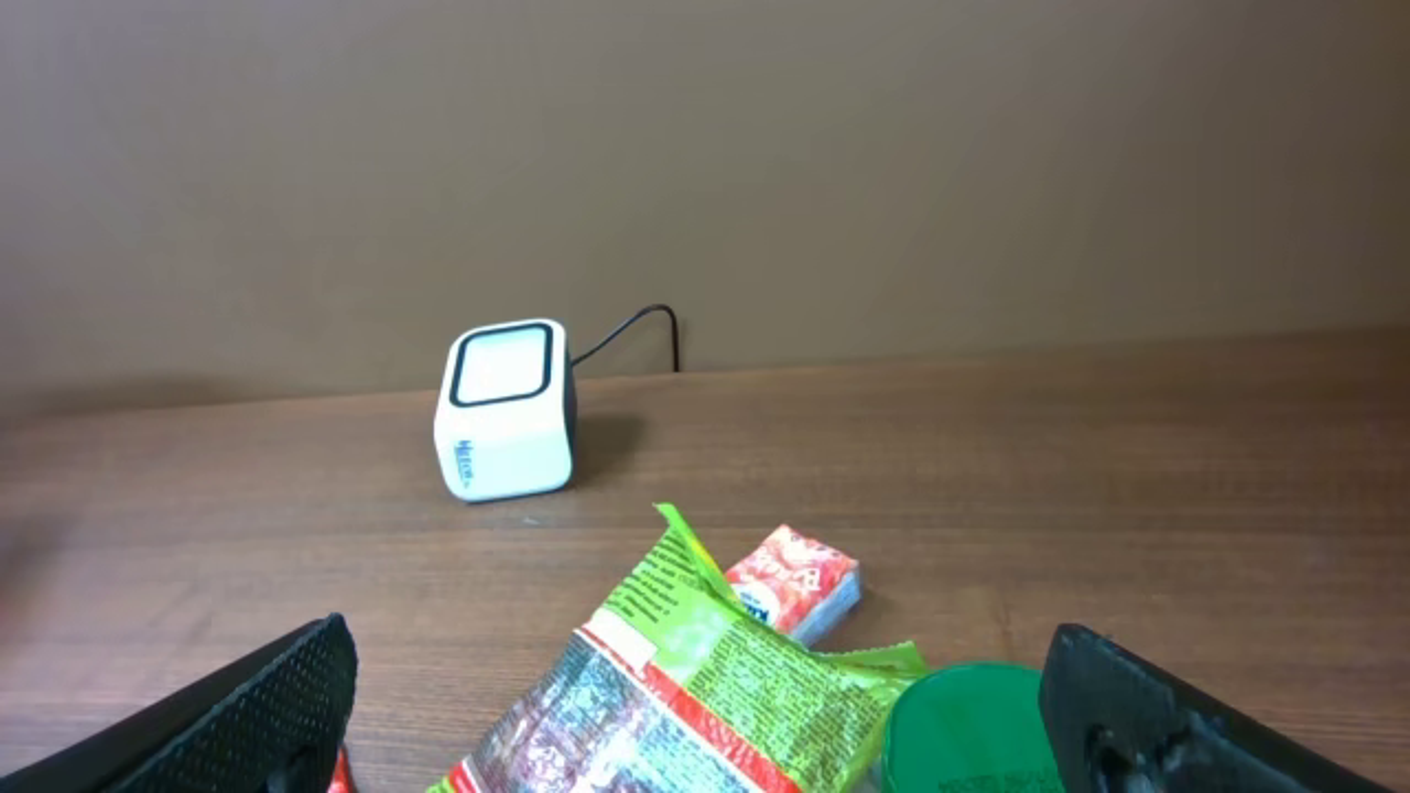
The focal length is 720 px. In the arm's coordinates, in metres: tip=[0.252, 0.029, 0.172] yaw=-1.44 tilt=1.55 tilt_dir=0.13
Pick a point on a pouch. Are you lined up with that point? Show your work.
Pouch: at (684, 683)
Going straight down, the gripper lands: below the image
Error right in the image ≈ -0.024 m
Error up in the image ≈ 0.118 m
Image right, in the arm's axes = (cos(yaw), sin(yaw)) = (cos(-1.44), sin(-1.44)) = (0.130, -0.991)
Image up, in the arm's axes = (-sin(yaw), cos(yaw)) = (0.991, 0.130)
Move = error right * image right + error up * image up = -0.024 * (0.130, -0.991) + 0.118 * (0.991, 0.130) = (0.114, 0.039) m
New position = tip + move = (0.252, 0.029) + (0.114, 0.039) = (0.366, 0.068) m
Length of the move = sqrt(0.114^2 + 0.039^2) = 0.120 m
Lined up (within 0.02 m)? 0.120 >= 0.02, so no
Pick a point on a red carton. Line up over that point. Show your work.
Red carton: at (794, 584)
Going straight down, the gripper lands: below the image
Error right in the image ≈ 0.024 m
Error up in the image ≈ 0.195 m
Image right, in the arm's axes = (cos(yaw), sin(yaw)) = (cos(-1.44), sin(-1.44)) = (0.130, -0.991)
Image up, in the arm's axes = (-sin(yaw), cos(yaw)) = (0.991, 0.130)
Move = error right * image right + error up * image up = 0.024 * (0.130, -0.991) + 0.195 * (0.991, 0.130) = (0.196, 0.002) m
New position = tip + move = (0.252, 0.029) + (0.196, 0.002) = (0.448, 0.031) m
Length of the move = sqrt(0.196^2 + 0.002^2) = 0.196 m
Lined up already (within 0.02 m)? 0.196 >= 0.02, so no
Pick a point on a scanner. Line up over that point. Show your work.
Scanner: at (512, 413)
Going straight down, the gripper lands: below the image
Error right in the image ≈ -0.144 m
Error up in the image ≈ 0.353 m
Image right, in the arm's axes = (cos(yaw), sin(yaw)) = (cos(-1.44), sin(-1.44)) = (0.130, -0.991)
Image up, in the arm's axes = (-sin(yaw), cos(yaw)) = (0.991, 0.130)
Move = error right * image right + error up * image up = -0.144 * (0.130, -0.991) + 0.353 * (0.991, 0.130) = (0.331, 0.189) m
New position = tip + move = (0.252, 0.029) + (0.331, 0.189) = (0.583, 0.218) m
Length of the move = sqrt(0.331^2 + 0.189^2) = 0.381 m
Lined up already (within 0.02 m)? 0.381 >= 0.02, so no
